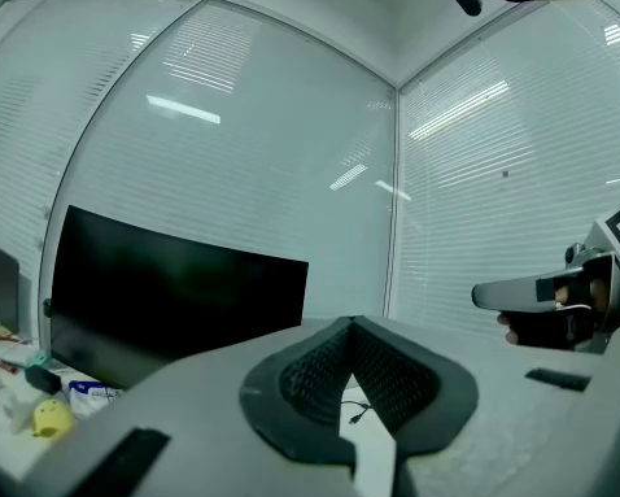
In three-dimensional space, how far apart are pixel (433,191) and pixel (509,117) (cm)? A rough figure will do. My estimate is 42 cm.
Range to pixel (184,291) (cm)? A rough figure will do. Looks like 40 cm.
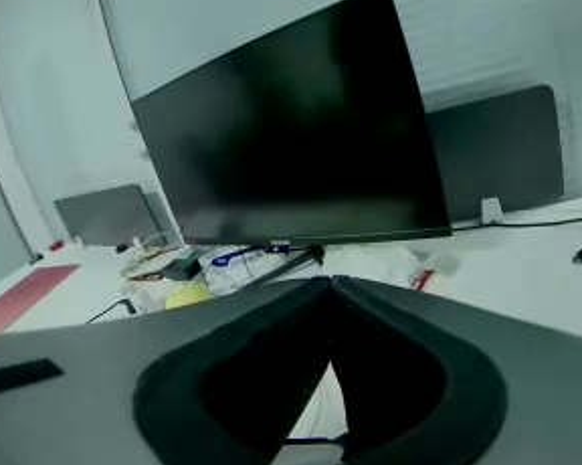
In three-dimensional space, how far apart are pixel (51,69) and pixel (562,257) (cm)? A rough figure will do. My estimate is 172 cm.
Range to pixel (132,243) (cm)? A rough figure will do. Looks like 119 cm.
